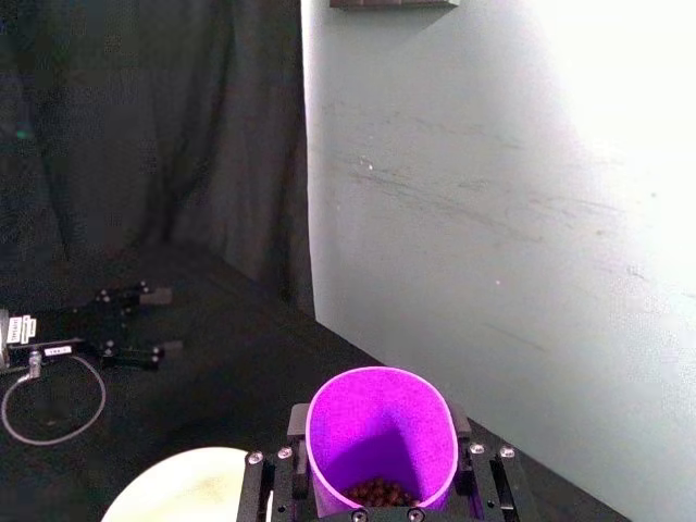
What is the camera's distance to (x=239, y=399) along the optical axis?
1.714 feet

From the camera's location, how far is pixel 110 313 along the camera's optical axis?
0.443m

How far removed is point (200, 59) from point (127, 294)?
537mm

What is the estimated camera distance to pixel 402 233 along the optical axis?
2.868 feet

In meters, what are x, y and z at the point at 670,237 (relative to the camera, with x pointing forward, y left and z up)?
(0.562, -0.429, 0.032)

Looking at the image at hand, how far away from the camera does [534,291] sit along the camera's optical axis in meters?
0.712

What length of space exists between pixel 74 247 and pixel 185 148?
283 mm

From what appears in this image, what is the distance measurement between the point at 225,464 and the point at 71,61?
69.6 cm

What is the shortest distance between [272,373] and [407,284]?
422 millimetres

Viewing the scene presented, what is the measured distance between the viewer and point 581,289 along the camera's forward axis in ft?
2.163

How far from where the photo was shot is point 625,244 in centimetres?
60.1

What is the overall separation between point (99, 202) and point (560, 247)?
2.686ft

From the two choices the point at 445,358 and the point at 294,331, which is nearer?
the point at 294,331

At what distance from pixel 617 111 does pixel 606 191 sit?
0.108 m

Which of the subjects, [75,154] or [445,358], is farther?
[445,358]

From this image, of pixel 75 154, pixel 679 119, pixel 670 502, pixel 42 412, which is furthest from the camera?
pixel 75 154

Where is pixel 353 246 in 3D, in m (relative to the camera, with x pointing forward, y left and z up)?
(0.987, -0.016, 0.035)

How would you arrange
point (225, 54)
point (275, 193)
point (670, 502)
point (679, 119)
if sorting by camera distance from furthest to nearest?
1. point (275, 193)
2. point (225, 54)
3. point (670, 502)
4. point (679, 119)

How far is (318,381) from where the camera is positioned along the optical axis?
1.809 feet

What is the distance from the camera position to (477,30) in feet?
2.180

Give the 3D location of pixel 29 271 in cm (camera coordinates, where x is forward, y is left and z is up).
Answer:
(76.5, 57.2, -1.8)

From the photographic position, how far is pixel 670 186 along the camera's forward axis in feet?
1.798

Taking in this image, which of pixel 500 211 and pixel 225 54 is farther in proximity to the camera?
pixel 225 54
